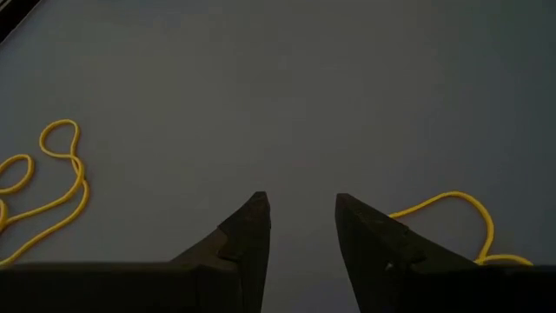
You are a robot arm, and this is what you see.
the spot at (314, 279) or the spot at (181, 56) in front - the spot at (314, 279)
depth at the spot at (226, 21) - 0.289 m
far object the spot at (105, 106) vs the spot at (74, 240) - the spot at (105, 106)
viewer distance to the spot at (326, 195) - 0.178 m
